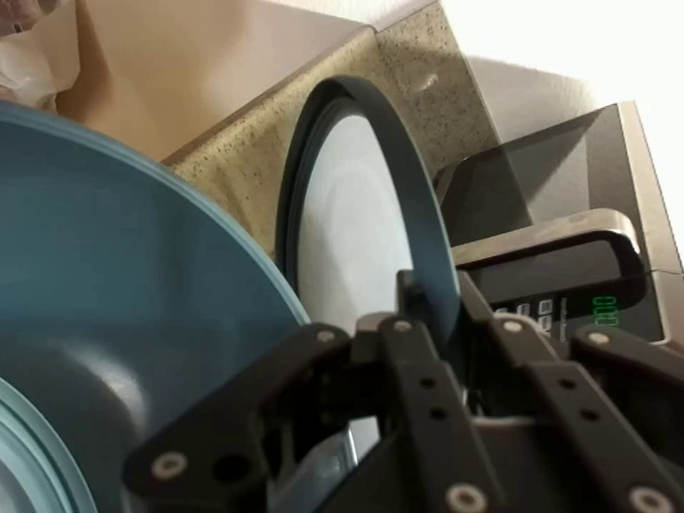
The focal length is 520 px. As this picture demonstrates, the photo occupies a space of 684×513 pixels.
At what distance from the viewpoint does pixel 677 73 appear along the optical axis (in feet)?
2.127

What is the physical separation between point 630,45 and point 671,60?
5.2cm

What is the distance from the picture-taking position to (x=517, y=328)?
129 mm

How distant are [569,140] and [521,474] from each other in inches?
25.54

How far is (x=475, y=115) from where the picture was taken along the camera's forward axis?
0.759 m

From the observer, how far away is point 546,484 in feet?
0.270

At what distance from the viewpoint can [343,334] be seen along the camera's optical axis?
124 millimetres

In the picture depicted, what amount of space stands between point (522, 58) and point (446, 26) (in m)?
0.111

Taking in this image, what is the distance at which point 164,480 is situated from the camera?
0.265 ft

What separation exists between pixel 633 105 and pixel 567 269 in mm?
373

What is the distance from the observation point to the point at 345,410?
0.402 ft

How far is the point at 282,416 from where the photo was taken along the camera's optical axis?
0.340 feet

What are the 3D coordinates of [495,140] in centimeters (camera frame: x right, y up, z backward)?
(22.5, 17.1, -76.8)

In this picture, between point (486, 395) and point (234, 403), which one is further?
point (486, 395)

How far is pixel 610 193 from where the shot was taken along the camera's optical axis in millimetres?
486

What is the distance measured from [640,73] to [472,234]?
330 mm

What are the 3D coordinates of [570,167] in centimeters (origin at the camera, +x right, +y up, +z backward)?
(25.3, 9.9, -58.2)

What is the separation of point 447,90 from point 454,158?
0.335ft

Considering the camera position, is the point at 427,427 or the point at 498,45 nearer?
the point at 427,427

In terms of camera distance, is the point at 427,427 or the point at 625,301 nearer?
the point at 427,427

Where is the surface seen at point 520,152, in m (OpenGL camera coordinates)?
(0.237, 0.138, -0.697)

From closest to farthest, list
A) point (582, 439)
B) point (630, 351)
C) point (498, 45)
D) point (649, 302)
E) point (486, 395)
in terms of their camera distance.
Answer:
point (582, 439) → point (630, 351) → point (486, 395) → point (649, 302) → point (498, 45)

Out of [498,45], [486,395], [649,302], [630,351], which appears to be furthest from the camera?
[498,45]
